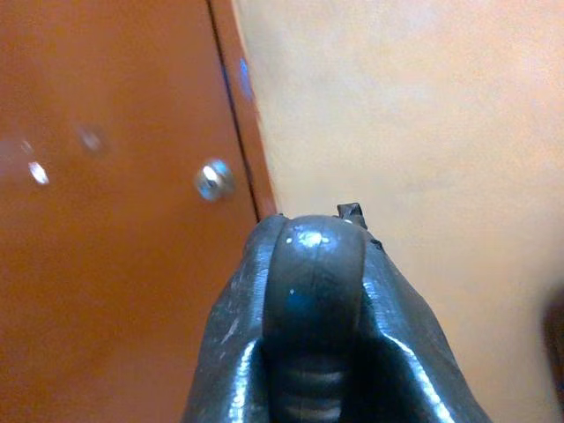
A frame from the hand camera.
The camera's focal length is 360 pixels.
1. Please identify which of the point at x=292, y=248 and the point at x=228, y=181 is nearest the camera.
The point at x=292, y=248.
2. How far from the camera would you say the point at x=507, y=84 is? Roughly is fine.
Depth: 509 millimeters.
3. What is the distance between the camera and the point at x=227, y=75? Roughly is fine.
About 582 millimeters.
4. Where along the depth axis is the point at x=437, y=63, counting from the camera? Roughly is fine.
It's 519 millimeters away.
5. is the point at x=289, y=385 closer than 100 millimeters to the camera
yes
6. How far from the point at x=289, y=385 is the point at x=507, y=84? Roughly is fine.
approx 585 millimeters
